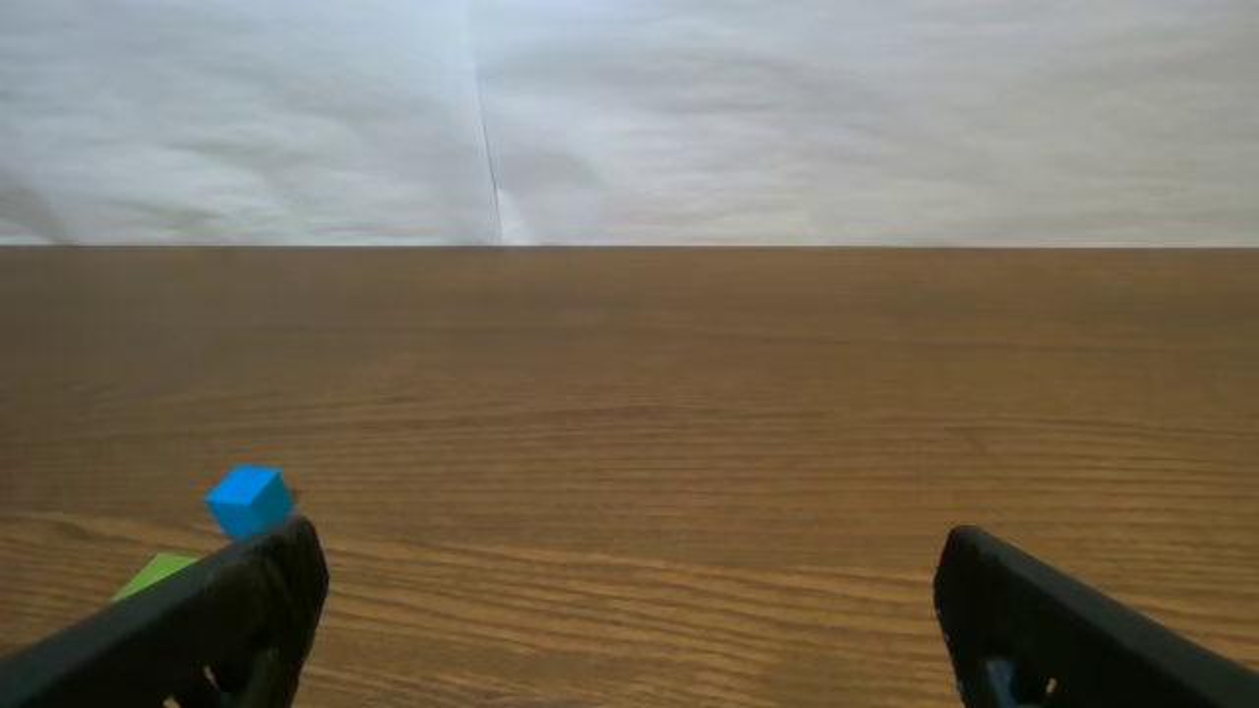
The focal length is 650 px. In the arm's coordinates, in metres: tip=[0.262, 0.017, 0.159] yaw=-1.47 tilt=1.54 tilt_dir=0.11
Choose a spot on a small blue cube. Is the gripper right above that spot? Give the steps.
Small blue cube: pixel (250, 502)
Going straight down, the gripper lands: below the picture
Gap right in the picture: about -0.206 m
Gap up in the picture: about 0.175 m
Picture right, in the arm's axes = (cos(yaw), sin(yaw)) = (cos(-1.47), sin(-1.47)) = (0.101, -0.995)
Picture up, in the arm's axes = (-sin(yaw), cos(yaw)) = (0.995, 0.101)
Move = gap right * picture right + gap up * picture up = -0.206 * (0.101, -0.995) + 0.175 * (0.995, 0.101) = (0.153, 0.223) m
Target = tip + move = (0.262, 0.017) + (0.153, 0.223) = (0.415, 0.240) m
Length of the move = sqrt(0.153^2 + 0.223^2) = 0.270 m
Lined up (within 0.02 m)? 0.270 >= 0.02, so no
